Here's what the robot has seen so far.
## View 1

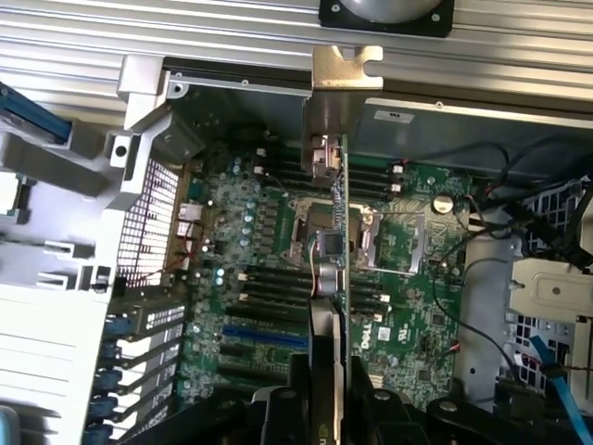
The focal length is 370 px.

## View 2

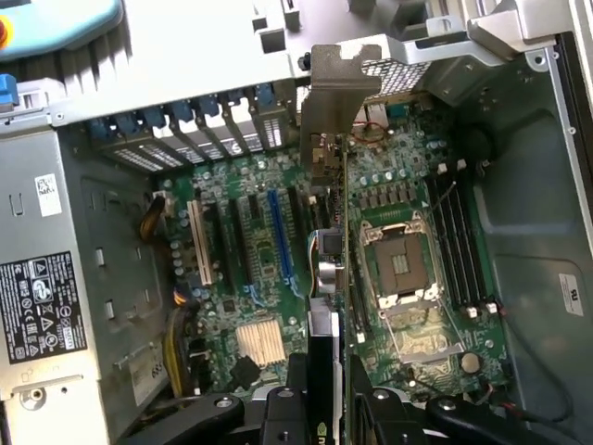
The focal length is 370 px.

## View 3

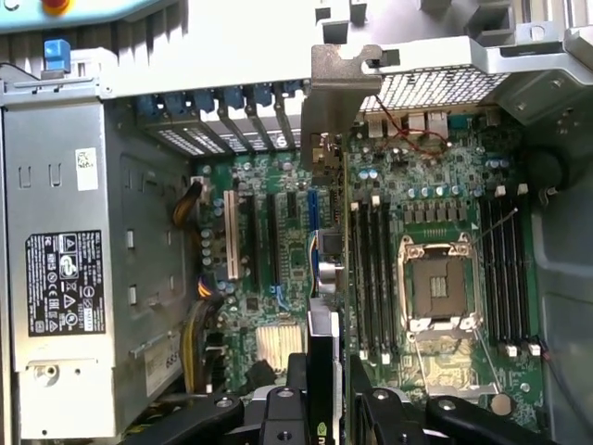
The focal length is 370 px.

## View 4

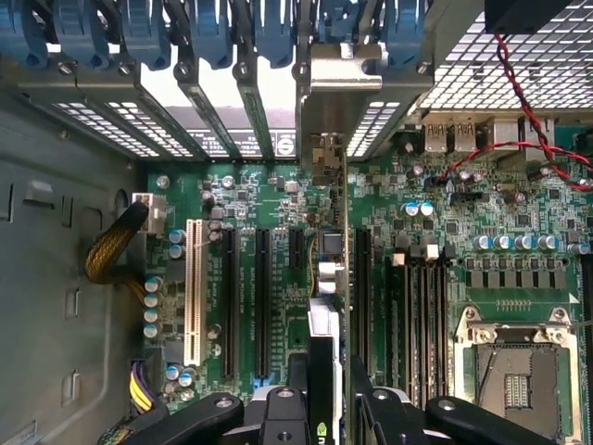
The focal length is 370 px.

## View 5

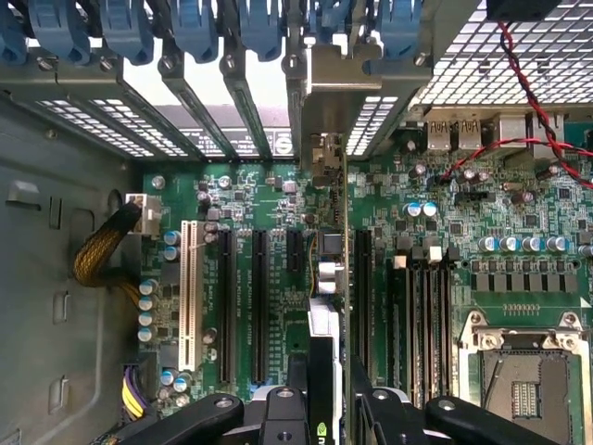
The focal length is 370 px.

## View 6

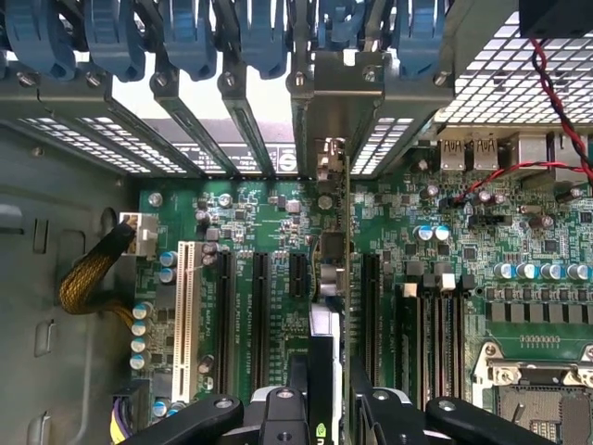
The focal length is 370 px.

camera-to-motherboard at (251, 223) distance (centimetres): 21
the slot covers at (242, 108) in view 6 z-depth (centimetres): 12
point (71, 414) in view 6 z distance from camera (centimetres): 17
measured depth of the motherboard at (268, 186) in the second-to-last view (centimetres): 23
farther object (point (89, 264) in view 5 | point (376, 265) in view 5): point (376, 265) in view 5
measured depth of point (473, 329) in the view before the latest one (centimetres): 22
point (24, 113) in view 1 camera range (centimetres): 35
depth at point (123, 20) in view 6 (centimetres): 9
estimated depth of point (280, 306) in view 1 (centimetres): 39
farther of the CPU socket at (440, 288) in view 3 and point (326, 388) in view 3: CPU socket at (440, 288) in view 3
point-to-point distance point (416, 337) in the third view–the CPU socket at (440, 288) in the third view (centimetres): 5
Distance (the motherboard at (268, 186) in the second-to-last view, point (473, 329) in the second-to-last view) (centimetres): 15
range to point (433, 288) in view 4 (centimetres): 23
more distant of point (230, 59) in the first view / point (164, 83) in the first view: point (230, 59) in the first view
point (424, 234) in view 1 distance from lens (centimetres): 34
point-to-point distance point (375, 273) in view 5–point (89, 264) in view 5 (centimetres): 15
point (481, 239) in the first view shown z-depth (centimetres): 39
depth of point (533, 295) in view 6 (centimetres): 20
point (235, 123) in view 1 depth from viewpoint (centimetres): 36
